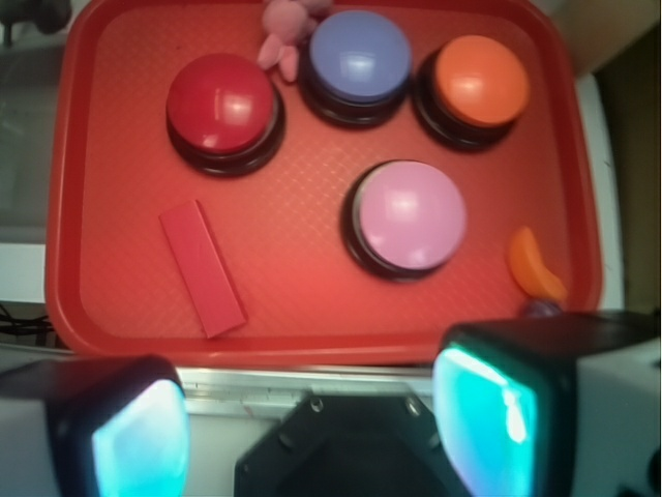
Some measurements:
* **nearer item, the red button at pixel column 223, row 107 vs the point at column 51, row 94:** red button at pixel column 223, row 107
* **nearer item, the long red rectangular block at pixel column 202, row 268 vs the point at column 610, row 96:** long red rectangular block at pixel column 202, row 268
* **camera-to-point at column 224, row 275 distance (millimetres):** 240
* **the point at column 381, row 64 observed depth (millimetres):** 244
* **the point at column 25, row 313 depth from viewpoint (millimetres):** 246
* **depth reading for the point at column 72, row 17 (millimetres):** 263
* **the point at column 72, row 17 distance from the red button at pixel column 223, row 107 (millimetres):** 182
